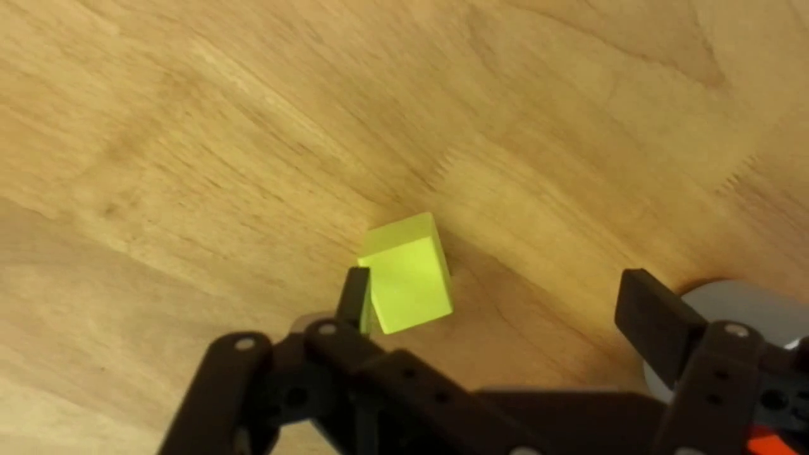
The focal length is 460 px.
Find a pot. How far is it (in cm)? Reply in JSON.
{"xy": [740, 303], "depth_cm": 20.4}
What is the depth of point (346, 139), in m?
0.179
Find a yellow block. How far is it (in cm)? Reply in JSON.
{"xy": [411, 278], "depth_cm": 16.9}
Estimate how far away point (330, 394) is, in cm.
11.6
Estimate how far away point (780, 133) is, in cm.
20.4
